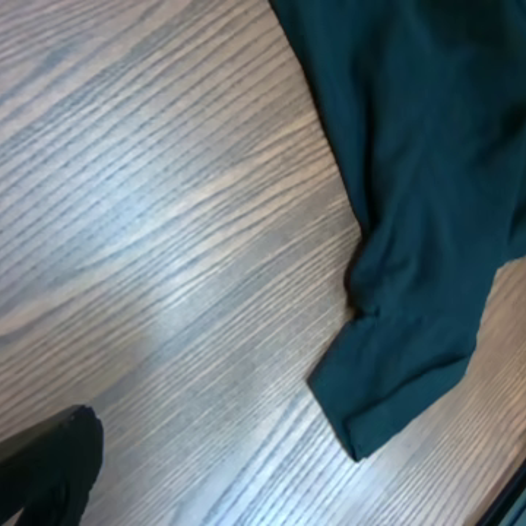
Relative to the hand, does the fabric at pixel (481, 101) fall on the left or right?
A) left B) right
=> B
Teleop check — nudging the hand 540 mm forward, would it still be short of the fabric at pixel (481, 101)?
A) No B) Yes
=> A
